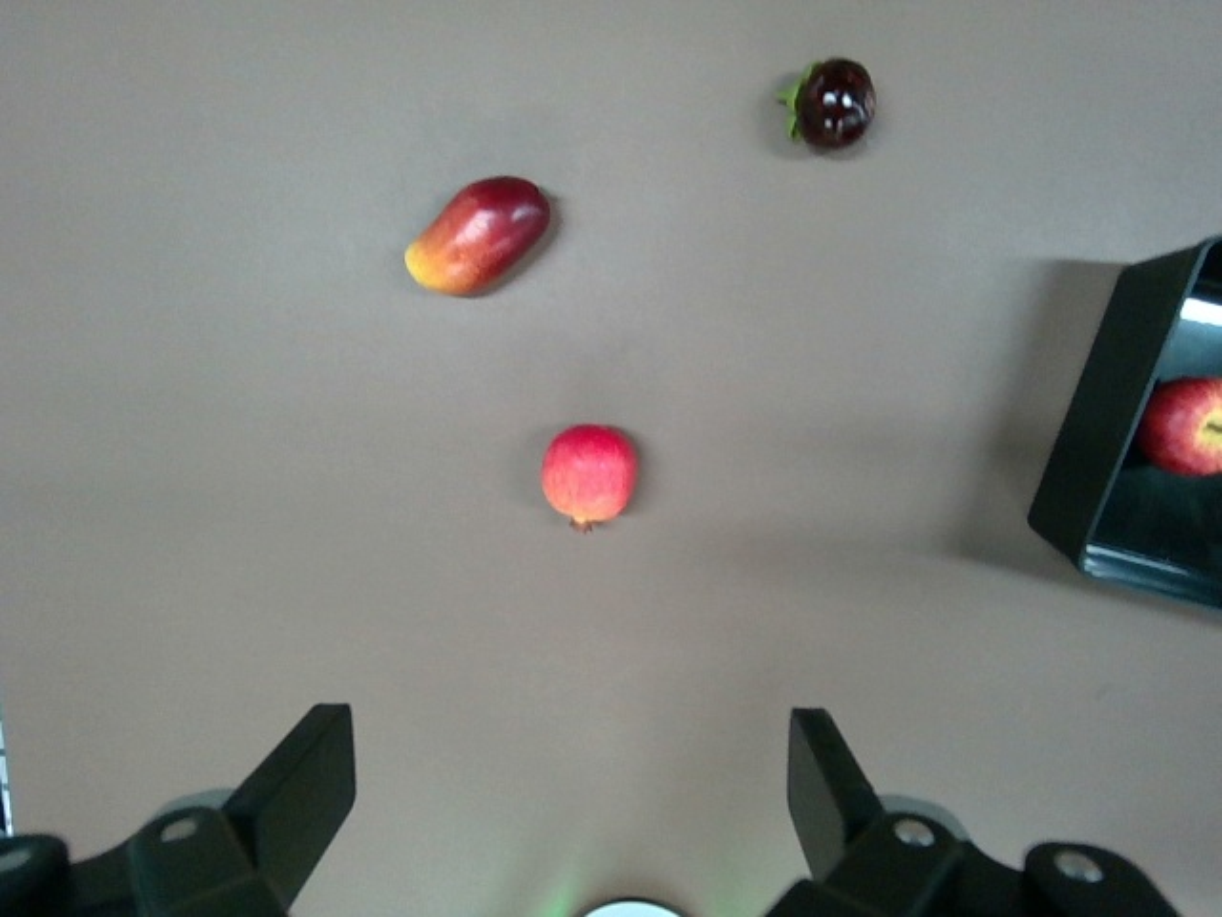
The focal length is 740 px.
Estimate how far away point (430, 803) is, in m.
0.716
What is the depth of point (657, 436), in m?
0.630
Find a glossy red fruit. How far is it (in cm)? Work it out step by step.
Pixel: (482, 234)
Opposite edges: (428, 287), (531, 183)
Span in pixels = √((531 - 428)² + (287 - 183)²) = 146 px
Real span ≈ 11.3 cm
Depth = focal length × real span / span in pixels = 740 × 11.3 / 146 = 57.3 cm
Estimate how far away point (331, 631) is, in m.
0.691
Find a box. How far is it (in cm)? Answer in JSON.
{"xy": [1135, 524], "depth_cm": 61.0}
